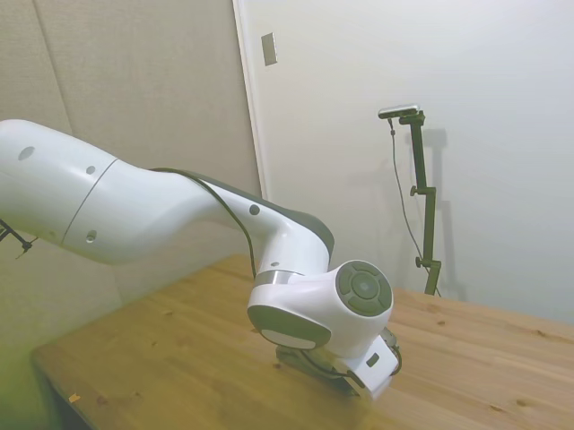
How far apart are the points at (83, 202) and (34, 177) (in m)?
0.044
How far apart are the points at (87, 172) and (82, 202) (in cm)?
2.9
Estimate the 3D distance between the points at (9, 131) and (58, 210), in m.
0.083
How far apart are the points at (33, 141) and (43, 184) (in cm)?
4.4
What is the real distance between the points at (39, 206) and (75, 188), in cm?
3.4
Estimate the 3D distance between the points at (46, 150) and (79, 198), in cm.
5.3
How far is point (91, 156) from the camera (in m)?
0.345
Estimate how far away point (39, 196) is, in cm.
31.5
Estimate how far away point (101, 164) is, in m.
0.345
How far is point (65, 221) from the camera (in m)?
0.326
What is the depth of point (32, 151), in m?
0.317
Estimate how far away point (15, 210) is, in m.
0.317
